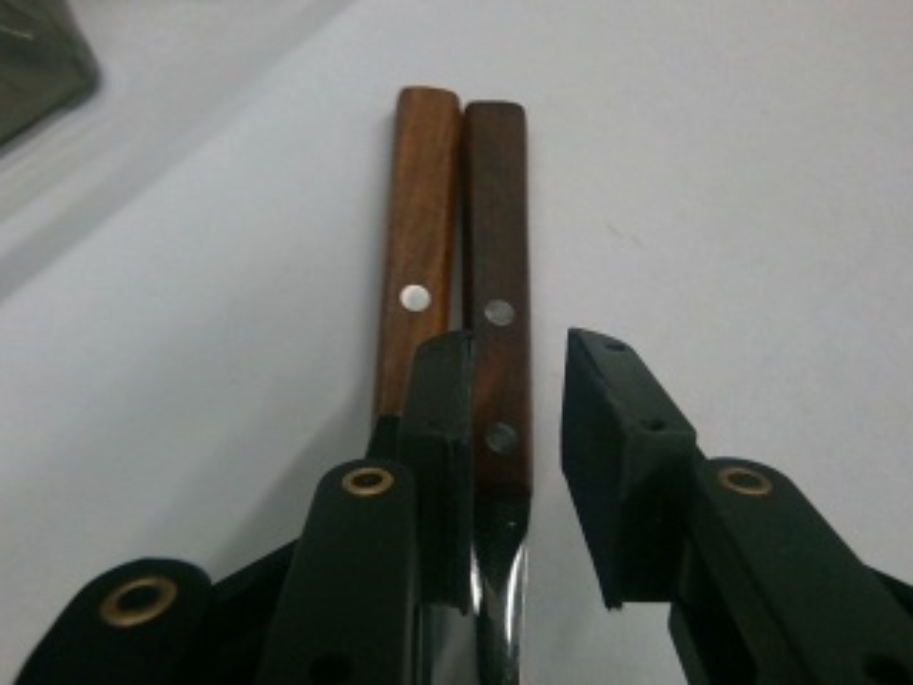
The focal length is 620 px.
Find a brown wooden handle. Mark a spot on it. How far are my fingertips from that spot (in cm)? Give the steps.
Where the fingertips would meet: at (515, 383), depth ≈ 11.4 cm
Brown wooden handle: at (415, 321), depth ≈ 11.3 cm
Ahead = object depth - fingertip depth = 11.3 - 11.4 = -0.1 cm
Right of the fingertips ≈ -1.8 cm
Down from the fingertips ≈ -1.1 cm
Straight-line distance = √(ahead² + right² + down²) = √((-0.1)² + (-1.8)² + (-1.1)²) = 2.1 cm
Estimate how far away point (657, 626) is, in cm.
11.5
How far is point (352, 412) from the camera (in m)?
0.128
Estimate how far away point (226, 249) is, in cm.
14.1
